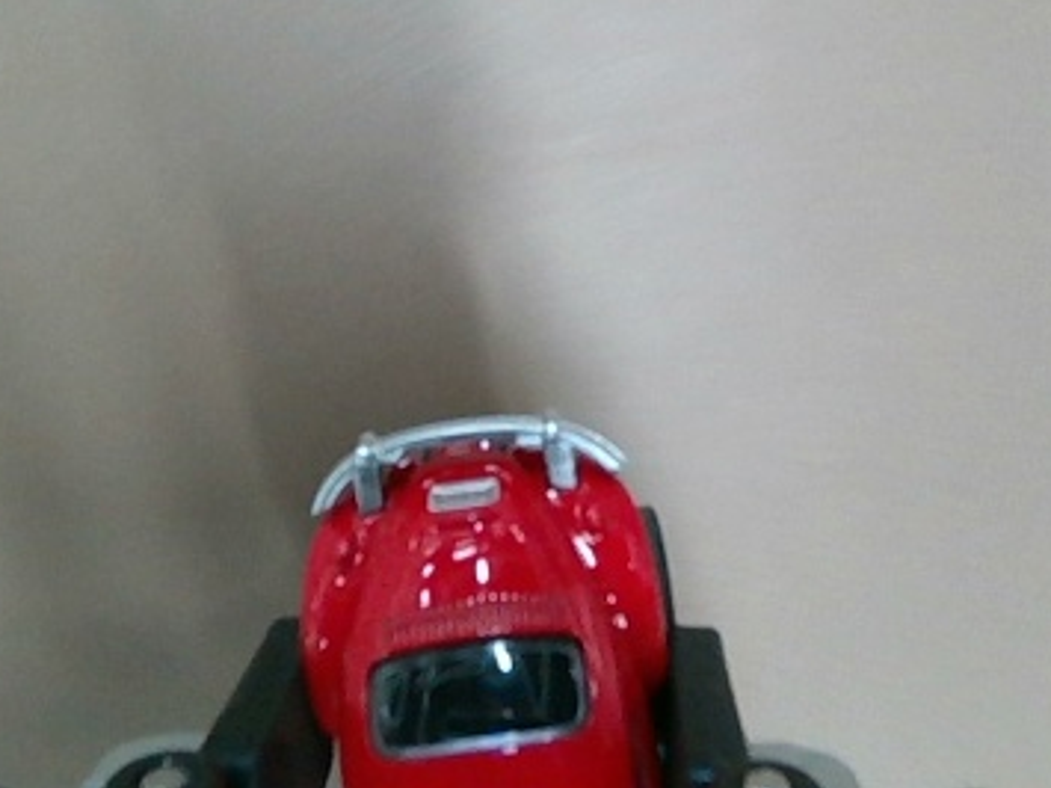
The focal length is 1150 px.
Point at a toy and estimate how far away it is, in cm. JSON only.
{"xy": [487, 697], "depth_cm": 12.8}
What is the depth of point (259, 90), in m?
0.22
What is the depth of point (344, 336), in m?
0.23
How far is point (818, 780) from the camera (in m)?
0.13
